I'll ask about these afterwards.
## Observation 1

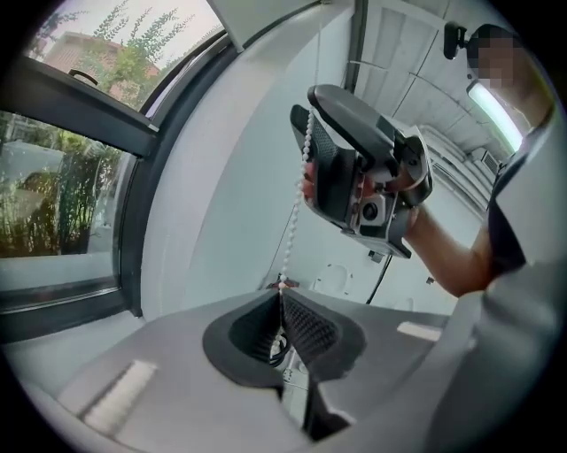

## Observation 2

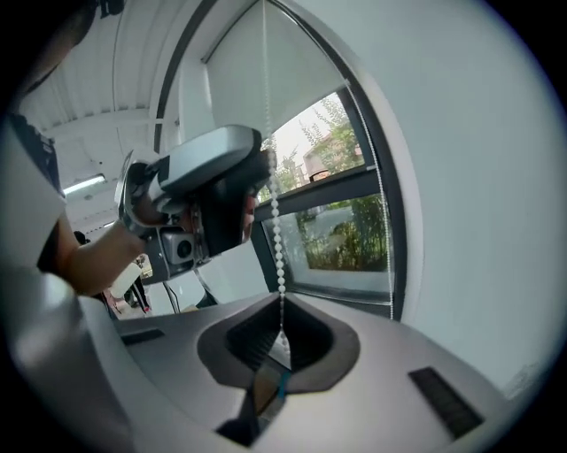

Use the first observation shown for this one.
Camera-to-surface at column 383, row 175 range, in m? 0.107 m
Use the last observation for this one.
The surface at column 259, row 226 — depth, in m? 0.871 m
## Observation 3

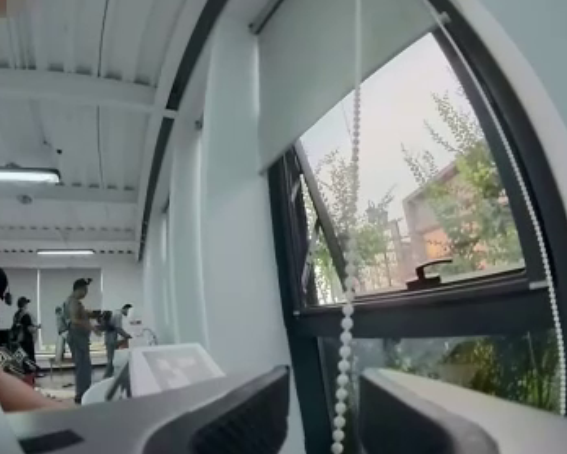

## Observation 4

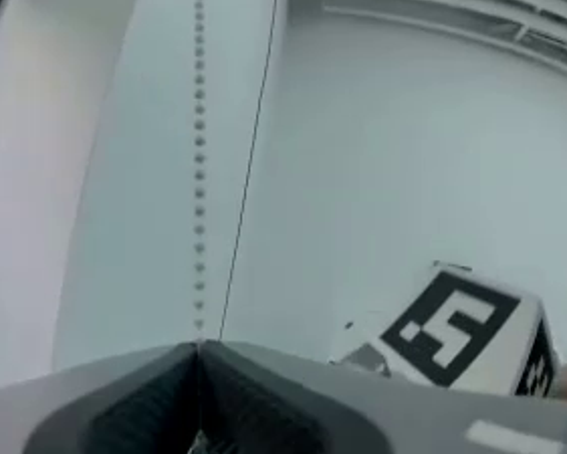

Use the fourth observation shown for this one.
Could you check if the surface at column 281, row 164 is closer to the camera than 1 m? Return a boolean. false
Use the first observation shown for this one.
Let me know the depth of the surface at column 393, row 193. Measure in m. 0.105 m
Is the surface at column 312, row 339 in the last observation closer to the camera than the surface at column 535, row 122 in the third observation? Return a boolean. false
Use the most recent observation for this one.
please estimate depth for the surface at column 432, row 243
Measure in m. 1.753 m
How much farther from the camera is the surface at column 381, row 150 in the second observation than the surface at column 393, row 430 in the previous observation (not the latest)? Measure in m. 0.222 m
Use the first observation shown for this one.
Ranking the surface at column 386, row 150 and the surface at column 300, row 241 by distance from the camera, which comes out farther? the surface at column 300, row 241
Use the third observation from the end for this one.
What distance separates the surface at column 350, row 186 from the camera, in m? 0.419 m
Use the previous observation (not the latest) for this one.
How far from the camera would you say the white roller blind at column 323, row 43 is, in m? 0.686 m
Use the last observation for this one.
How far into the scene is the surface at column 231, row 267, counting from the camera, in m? 1.035 m
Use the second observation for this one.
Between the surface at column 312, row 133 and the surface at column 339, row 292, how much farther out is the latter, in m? 0.136 m
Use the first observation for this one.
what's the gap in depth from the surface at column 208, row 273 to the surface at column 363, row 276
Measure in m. 1.169 m
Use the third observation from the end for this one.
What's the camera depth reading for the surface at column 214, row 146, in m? 0.065 m
